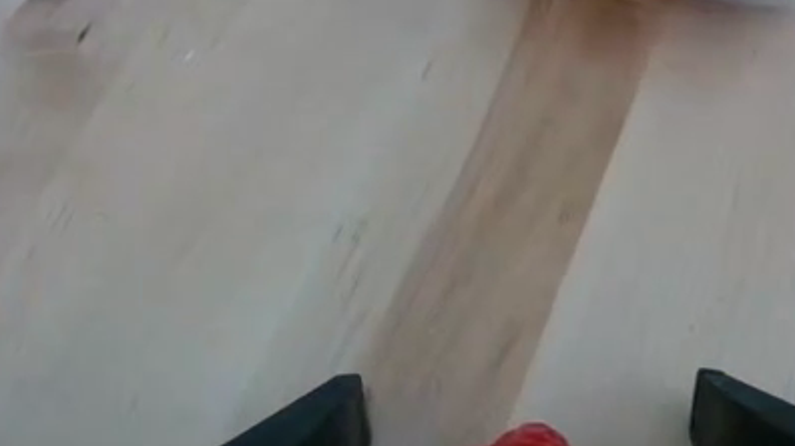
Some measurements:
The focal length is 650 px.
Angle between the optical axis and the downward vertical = 27 deg
